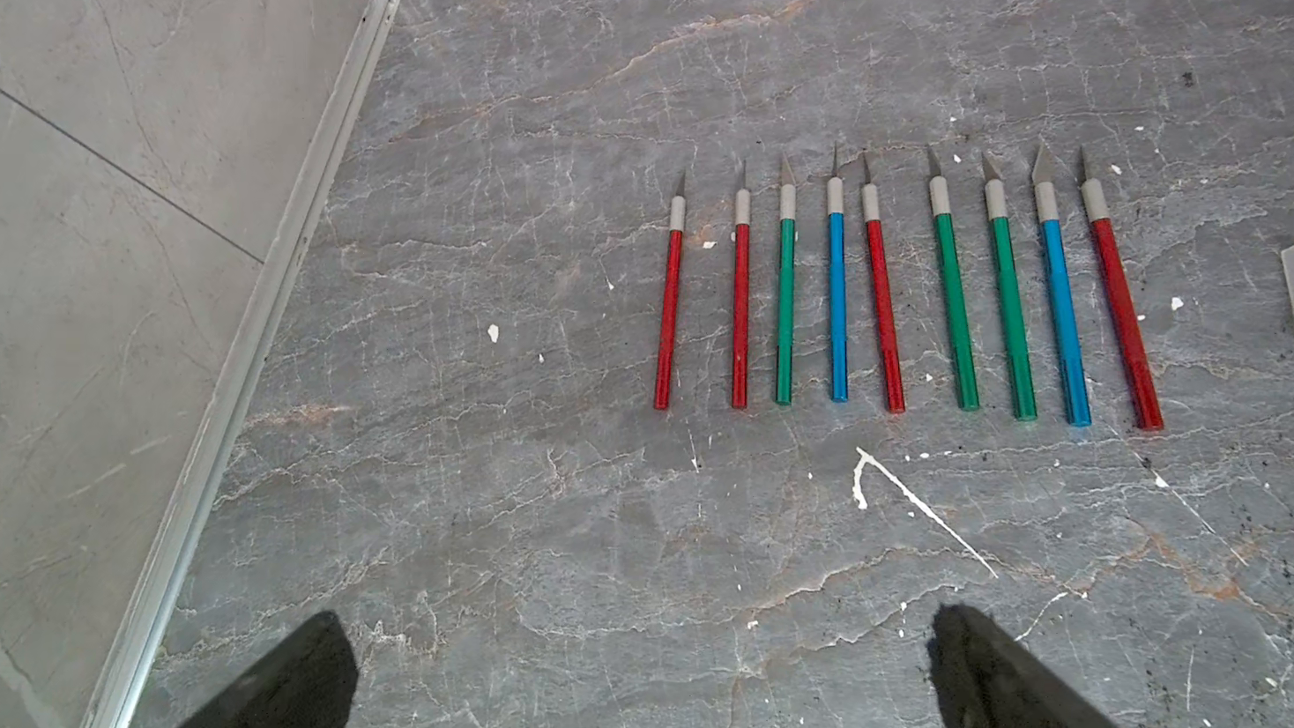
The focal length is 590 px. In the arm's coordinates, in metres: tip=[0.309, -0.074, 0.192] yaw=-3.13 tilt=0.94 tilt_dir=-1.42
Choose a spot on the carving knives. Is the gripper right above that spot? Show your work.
Carving knives: pixel (885, 309)
Going straight down, the gripper lands at: (725, 642)
Gap right in the image ≈ 0.087 m
Gap up in the image ≈ 0.135 m
Image right, in the arm's axes = (cos(yaw), sin(yaw)) = (cos(-3.13), sin(-3.13)) = (-1.000, -0.012)
Image up, in the arm's axes = (-sin(yaw), cos(yaw)) = (0.012, -1.000)
Move = gap right · image right + gap up · image up = 0.087 · (-1.000, -0.012) + 0.135 · (0.012, -1.000) = (-0.085, -0.136) m
Goal = tip + move = (0.309, -0.074) + (-0.085, -0.136) = (0.224, -0.210) m
Distance to move = √((-0.085)² + (-0.136)²) = 0.160 m
Lined up (within 0.02 m)? 0.160 ≥ 0.02, so no
